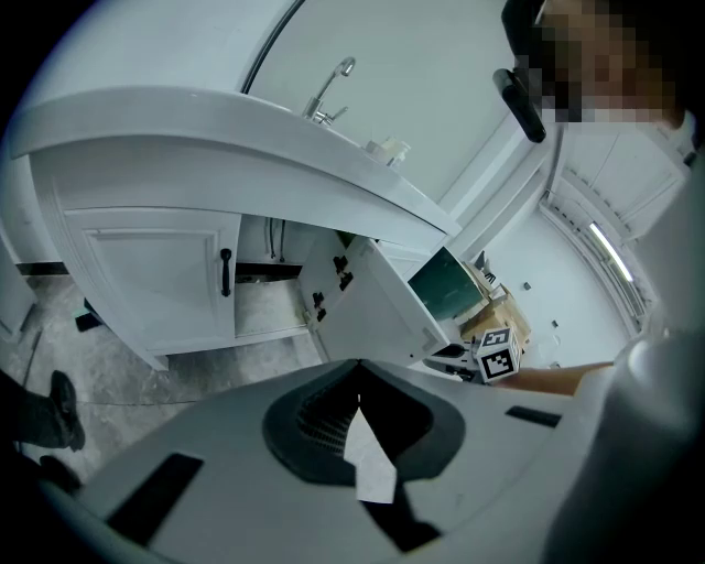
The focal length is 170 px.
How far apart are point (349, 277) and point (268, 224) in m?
0.495

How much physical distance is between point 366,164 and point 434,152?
114.4cm

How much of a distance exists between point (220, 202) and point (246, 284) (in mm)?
520

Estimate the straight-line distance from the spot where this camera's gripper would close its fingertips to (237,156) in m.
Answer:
0.248

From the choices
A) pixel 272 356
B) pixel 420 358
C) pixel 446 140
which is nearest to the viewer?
pixel 420 358

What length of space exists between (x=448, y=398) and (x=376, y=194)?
0.938 ft

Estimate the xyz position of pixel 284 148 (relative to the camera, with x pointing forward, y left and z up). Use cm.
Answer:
(14.5, 7.8, 14.6)

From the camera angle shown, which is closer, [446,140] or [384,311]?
[384,311]

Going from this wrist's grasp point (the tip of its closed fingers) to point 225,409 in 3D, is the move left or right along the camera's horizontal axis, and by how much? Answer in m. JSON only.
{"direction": "left", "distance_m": 0.060}

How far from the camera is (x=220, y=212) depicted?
0.184 m

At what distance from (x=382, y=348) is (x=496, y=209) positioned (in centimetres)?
258.7

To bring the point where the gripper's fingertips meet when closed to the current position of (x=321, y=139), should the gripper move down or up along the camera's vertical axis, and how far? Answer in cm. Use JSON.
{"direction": "up", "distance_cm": 21.7}

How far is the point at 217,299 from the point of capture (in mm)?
296

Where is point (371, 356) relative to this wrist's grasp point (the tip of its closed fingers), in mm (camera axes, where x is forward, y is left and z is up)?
(283, -32, -134)

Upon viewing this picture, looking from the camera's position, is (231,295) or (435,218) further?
(435,218)

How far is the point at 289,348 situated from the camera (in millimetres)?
733

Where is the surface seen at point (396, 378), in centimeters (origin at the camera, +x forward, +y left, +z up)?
(7.9, -2.1, -5.1)

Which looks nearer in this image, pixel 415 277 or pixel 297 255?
pixel 297 255

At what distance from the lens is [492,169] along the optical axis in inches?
41.56

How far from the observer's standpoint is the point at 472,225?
202.2cm

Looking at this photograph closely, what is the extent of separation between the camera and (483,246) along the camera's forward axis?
2.558m

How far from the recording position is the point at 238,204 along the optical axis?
0.188m

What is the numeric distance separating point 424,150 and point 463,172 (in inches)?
23.64

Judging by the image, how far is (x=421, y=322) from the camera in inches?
11.82

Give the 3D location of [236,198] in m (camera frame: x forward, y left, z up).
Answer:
(0.181, 0.160, 0.111)

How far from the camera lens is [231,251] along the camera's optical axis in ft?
0.782

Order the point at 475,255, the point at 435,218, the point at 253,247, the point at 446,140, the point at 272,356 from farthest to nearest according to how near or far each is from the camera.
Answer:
1. the point at 475,255
2. the point at 446,140
3. the point at 253,247
4. the point at 272,356
5. the point at 435,218
